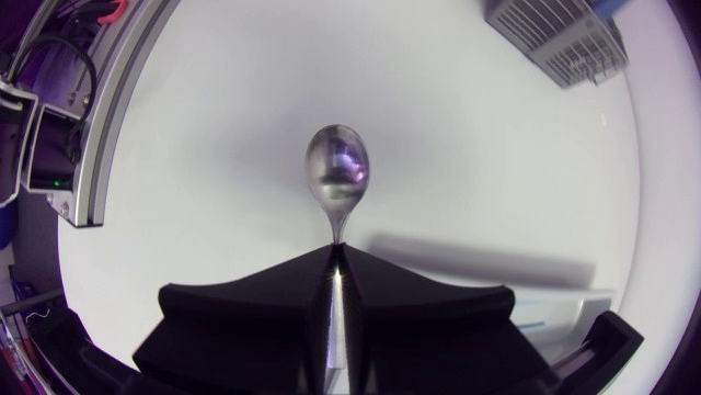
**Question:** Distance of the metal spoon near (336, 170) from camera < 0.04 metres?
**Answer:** no

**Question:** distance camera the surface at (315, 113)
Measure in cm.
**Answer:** 17.9 centimetres

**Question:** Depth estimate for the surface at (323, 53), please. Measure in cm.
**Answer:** 18.2 centimetres

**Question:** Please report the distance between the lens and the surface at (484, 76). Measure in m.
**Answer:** 0.194 metres

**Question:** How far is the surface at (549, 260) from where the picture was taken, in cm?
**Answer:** 19.1 centimetres

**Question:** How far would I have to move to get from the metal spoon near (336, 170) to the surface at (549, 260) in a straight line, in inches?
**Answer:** 10.2 inches

